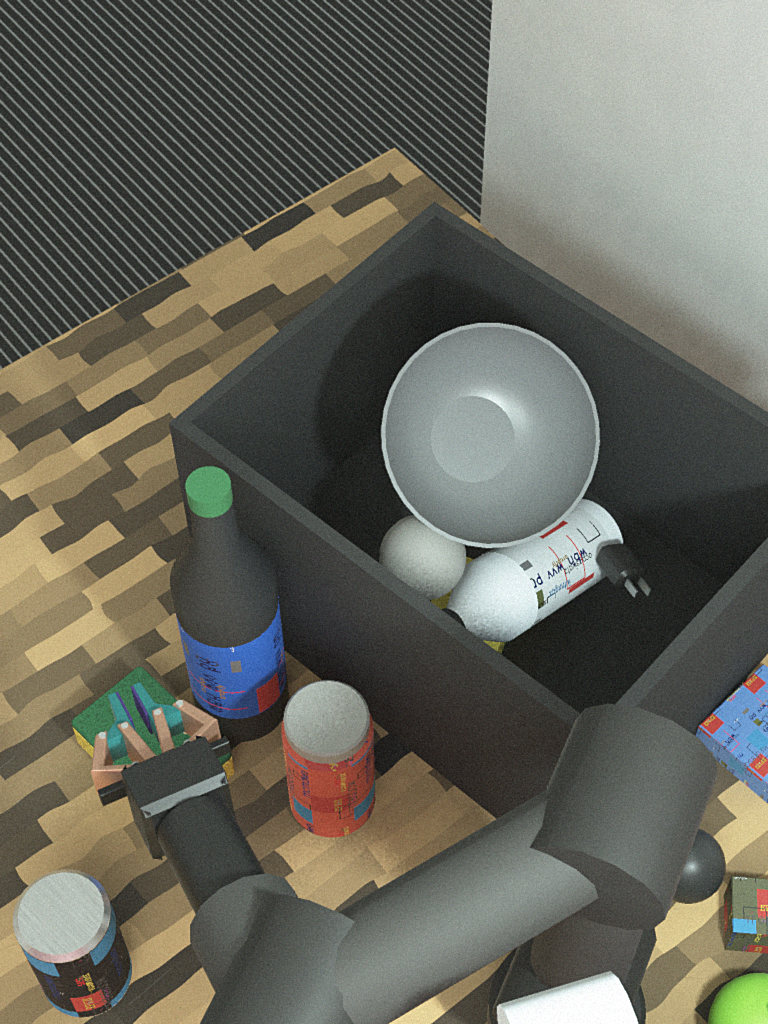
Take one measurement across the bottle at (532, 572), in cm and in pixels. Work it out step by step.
Physical span ~ 6.0 cm
Edge pixels: (514, 545), (556, 608)
Apparent span = sqrt((556 - 514)**2 + (608 - 545)**2) = 76 px
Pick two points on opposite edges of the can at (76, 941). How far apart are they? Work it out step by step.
Physical span ~ 6.4 cm
Edge pixels: (30, 965), (117, 921)
Apparent span = sqrt((117 - 30)**2 + (965 - 921)**2) = 97 px
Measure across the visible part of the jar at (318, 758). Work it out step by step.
Physical span ~ 6.4 cm
Edge pixels: (284, 759), (373, 757)
Apparent span = sqrt((373 - 284)**2 + (759 - 757)**2) = 89 px
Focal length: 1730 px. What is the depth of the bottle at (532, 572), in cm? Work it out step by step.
Depth = focal length * physical span / apparent span = 1730 * 6.0 / 76 = 136.6 cm
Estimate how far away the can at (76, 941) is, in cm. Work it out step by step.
Depth = focal length * physical span / apparent span = 1730 * 6.4 / 97 = 114.1 cm
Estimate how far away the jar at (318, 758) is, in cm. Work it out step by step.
Depth = focal length * physical span / apparent span = 1730 * 6.4 / 89 = 124.4 cm
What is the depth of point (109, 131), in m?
2.700
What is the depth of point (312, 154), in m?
2.668
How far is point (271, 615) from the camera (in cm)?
125.5
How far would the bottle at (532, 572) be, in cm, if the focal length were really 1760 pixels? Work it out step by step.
Depth = focal length * physical span / apparent span = 1760 * 6.0 / 76 = 138.9 cm
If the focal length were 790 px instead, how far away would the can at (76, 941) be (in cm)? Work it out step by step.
Depth = focal length * physical span / apparent span = 790 * 6.4 / 97 = 52.1 cm
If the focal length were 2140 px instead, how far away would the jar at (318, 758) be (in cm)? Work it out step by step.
Depth = focal length * physical span / apparent span = 2140 * 6.4 / 89 = 153.9 cm
